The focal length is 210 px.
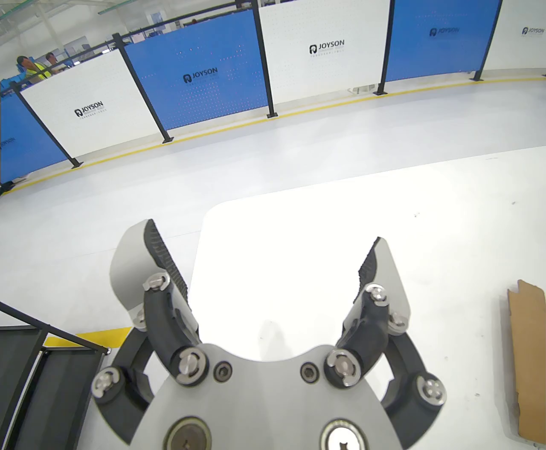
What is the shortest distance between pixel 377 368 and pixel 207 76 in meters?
2.636

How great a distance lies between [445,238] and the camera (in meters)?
0.298

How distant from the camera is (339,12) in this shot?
1.834 meters

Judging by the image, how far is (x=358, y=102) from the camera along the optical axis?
227.0cm

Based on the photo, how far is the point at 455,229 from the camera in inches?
11.99

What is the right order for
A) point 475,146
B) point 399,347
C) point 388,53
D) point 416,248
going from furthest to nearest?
point 388,53 > point 475,146 > point 416,248 > point 399,347

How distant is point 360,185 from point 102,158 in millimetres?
3064

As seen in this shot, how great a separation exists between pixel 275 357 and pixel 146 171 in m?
2.279

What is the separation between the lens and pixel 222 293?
305mm

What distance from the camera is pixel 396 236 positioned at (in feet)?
1.037

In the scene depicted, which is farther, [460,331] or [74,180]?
[74,180]

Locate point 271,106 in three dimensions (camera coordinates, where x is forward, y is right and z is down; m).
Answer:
(2.321, 0.071, -1.429)

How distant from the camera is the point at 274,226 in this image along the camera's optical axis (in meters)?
0.373

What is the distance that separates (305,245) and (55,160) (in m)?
3.263

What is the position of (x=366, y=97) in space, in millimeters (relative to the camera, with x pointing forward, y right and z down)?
(2337, 1192, -1576)

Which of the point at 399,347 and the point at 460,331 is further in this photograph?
the point at 460,331

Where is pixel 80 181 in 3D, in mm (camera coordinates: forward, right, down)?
(2137, -2033, -541)

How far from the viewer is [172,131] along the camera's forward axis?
2.363 meters

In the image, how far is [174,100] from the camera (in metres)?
2.129

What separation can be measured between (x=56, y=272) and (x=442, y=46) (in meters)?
4.225

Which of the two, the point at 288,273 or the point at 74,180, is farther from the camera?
the point at 74,180

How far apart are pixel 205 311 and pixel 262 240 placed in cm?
14.4

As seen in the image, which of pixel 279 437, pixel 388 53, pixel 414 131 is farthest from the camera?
pixel 388 53
